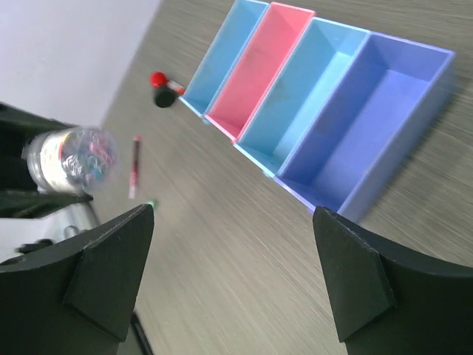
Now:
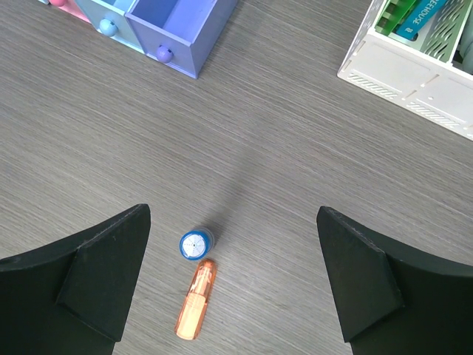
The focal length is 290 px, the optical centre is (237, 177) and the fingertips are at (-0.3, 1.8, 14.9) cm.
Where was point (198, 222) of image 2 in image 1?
out of view
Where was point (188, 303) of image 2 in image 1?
out of view
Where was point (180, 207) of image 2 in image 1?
out of view
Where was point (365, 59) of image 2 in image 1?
out of view
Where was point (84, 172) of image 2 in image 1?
[242, 293]
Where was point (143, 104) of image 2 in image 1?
[296, 241]
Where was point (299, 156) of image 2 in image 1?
out of view
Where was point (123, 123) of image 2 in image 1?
[277, 257]
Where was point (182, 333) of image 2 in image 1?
out of view
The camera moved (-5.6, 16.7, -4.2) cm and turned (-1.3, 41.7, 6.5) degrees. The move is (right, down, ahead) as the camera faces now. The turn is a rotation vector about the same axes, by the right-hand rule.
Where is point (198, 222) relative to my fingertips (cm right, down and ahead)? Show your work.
Match in image 1: out of view, so can't triangulate
Depth ≈ 33.9 cm
Right of the camera = (x - centre x) × depth / focal length = (198 - 237) × 33.9 / 290 = -4.6 cm
Down from the camera = (y - centre y) × depth / focal length = (222 - 177) × 33.9 / 290 = 5.3 cm
From the fingertips = (right, down, depth) - fingertips = (-4.6, 5.3, 33.9) - (-0.3, 1.8, 14.9) = (-4.3, 3.5, 19.0) cm
Between the fingers? no
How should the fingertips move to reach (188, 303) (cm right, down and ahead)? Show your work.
Match in image 1: out of view, so can't triangulate
Depth ≈ 31.5 cm
Right of the camera = (x - centre x) × depth / focal length = (188 - 237) × 31.5 / 290 = -5.3 cm
Down from the camera = (y - centre y) × depth / focal length = (303 - 177) × 31.5 / 290 = 13.7 cm
From the fingertips = (right, down, depth) - fingertips = (-5.3, 13.7, 31.5) - (-0.3, 1.8, 14.9) = (-5.0, 11.9, 16.6) cm
Between the fingers? no
